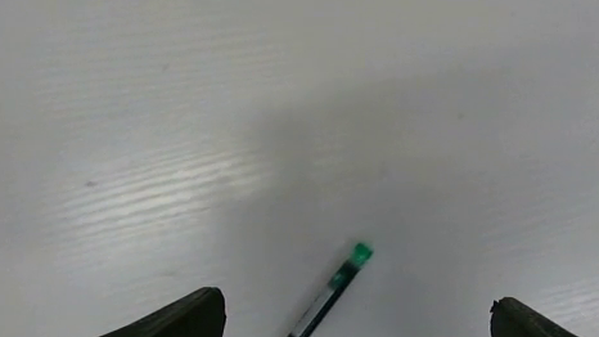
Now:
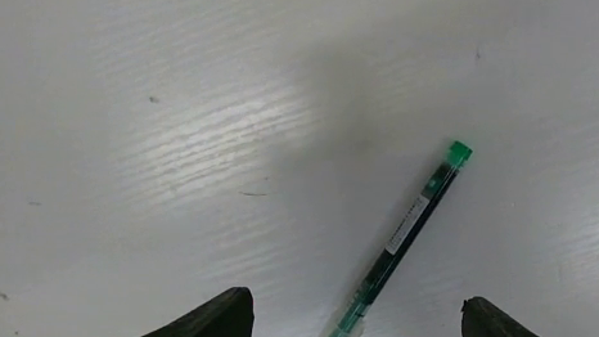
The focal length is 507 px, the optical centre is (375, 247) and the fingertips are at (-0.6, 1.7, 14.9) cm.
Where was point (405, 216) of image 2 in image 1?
[312, 302]
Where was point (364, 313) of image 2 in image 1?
out of view
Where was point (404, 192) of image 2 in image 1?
[320, 273]
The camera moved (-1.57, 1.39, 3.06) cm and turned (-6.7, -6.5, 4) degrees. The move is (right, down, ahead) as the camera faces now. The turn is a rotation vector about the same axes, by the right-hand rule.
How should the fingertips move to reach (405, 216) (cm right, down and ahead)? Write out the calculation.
Same point in image 1: (312, 302)
Lens distortion: small
Corrected for the turn = (312, 302) rotated by (6.7, 6.5, -4) degrees = (372, 245)
Disparity in x = 372 - 405 = -33 px
Pixels from centre = 372 - 375 = -3 px
Depth = (focal length · move right - pixels from centre · move ahead) / disparity = (507 · (-1.57) - (-3) · 3.06) / (-33) = (-795.99 - (-9.18)) / (-33) = -786.81 / (-33) = 23.8 cm
Right of the camera = (x - centre x) · depth / focal length = (405 - 375) · 23.8 / 507 = 1.4 cm
Down from the camera = (y - centre y) · depth / focal length = (216 - 247) · 23.8 / 507 = -1.5 cm
Offset = (right, down, depth) - fingertips = (1.4, -1.5, 23.8) - (-0.6, 1.7, 14.9) = (2.0, -3.2, 8.9) cm
Would closing now pinch that exact spot? no
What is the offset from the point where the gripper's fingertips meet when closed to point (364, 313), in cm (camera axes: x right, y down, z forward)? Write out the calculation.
Same point in image 1: out of view, so can't triangulate
Depth by eye ≈ 24.1 cm
Right of the camera = (x - centre x) · depth / focal length = (364 - 375) · 24.1 / 507 = -0.5 cm
Down from the camera = (y - centre y) · depth / focal length = (313 - 247) · 24.1 / 507 = 3.1 cm
Offset = (right, down, depth) - fingertips = (-0.5, 3.1, 24.1) - (-0.6, 1.7, 14.9) = (0.1, 1.4, 9.2) cm
Would closing now pinch that exact spot? no
